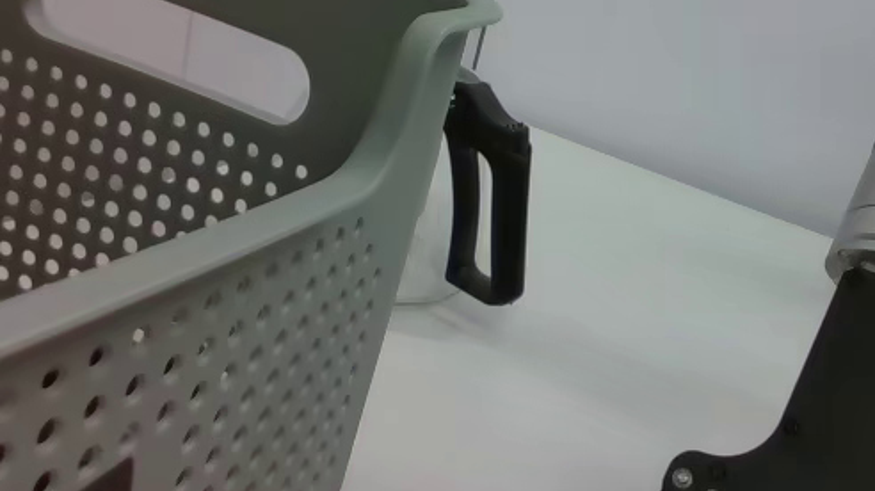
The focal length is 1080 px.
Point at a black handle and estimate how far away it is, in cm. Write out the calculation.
Position in the image: (481, 128)
Endpoints: (488, 84), (488, 303)
Size in the image = 303 − 84 = 219 px
Actual size ≈ 10.9 cm
Distance from the camera = focal length × actual size ÷ size in the image = 1080 × 10.9 ÷ 219 = 53.8 cm
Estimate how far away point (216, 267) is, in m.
0.199
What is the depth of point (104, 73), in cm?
37.3
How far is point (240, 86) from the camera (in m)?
0.666
